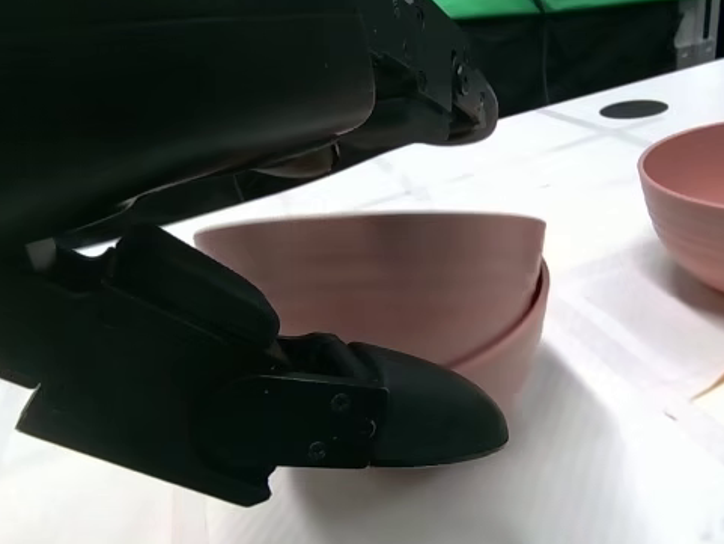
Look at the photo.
Q: how far away is the surface at (515, 95) from the camera in this shot
Answer in a sentence.
A: I'd say 94.8 centimetres.
Q: Where along the depth axis is the surface at (595, 184), counting from the camera? Answer in a sentence.
A: It's about 41.5 centimetres away.
Q: Estimate the real-world distance between the surface at (163, 278) and the surface at (345, 504). Answer in a sentence.
A: It comes to 14.2 centimetres.
Q: If you measured from the camera, would the surface at (345, 504) or the surface at (163, 278) be closer? Answer in a sentence.
A: The surface at (163, 278) is nearer.
Q: As seen in the photo, which lies farther from the camera: the surface at (258, 275) or the surface at (462, 424)? Answer in a sentence.
A: The surface at (258, 275) is further away.
Q: Tell me how far into the scene the surface at (616, 350) sits, measured from the camera. Tell me briefly.
A: Roughly 25.2 centimetres from the viewpoint.
